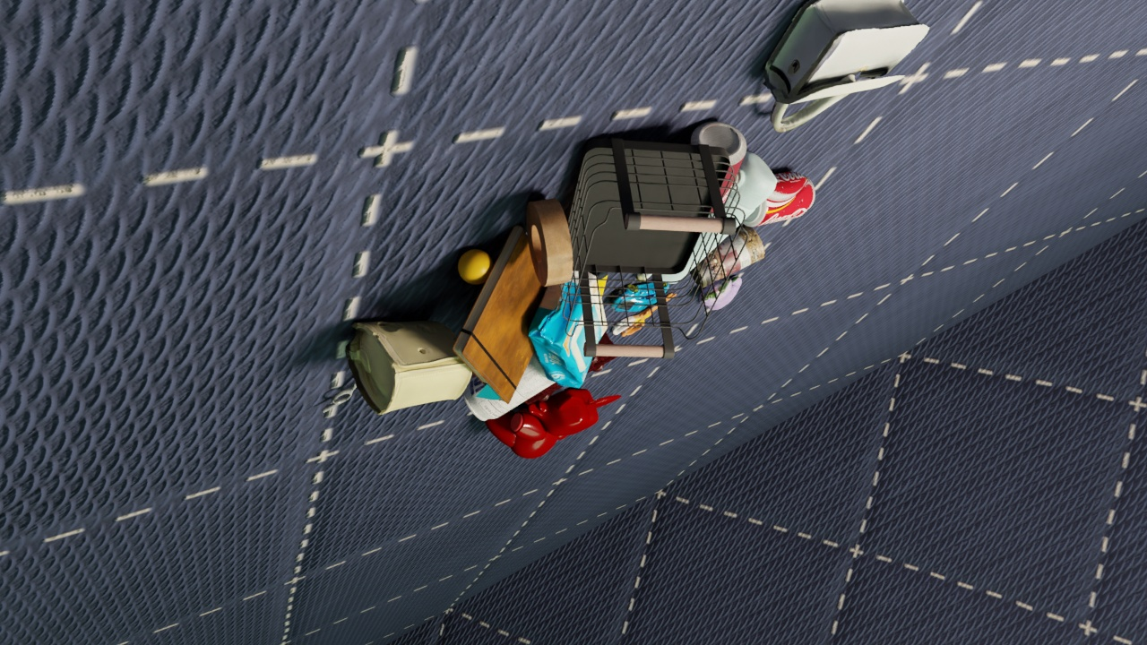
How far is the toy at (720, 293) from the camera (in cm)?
139.3
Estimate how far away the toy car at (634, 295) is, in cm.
125.7
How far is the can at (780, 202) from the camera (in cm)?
111.4
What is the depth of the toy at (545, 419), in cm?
141.8
